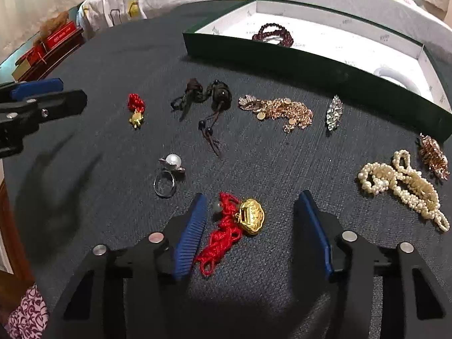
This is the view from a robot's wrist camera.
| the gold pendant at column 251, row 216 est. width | 1.8 centimeters |
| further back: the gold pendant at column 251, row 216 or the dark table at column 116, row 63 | the dark table |
